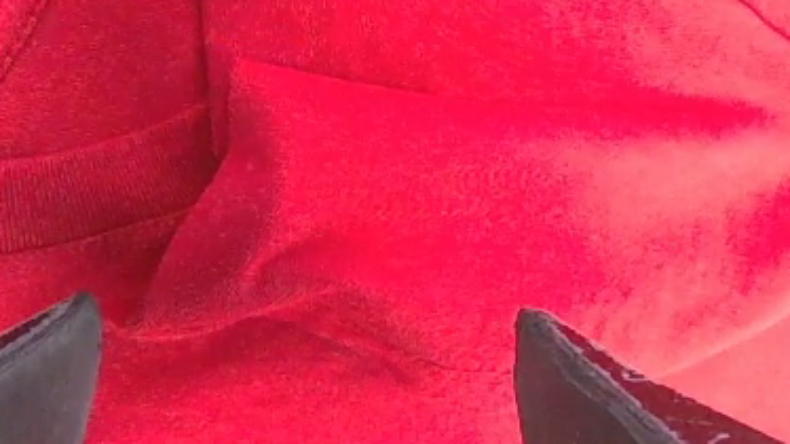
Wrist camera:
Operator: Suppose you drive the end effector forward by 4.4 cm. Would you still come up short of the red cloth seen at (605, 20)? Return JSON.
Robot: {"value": true}
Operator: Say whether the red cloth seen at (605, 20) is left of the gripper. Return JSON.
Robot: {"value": false}
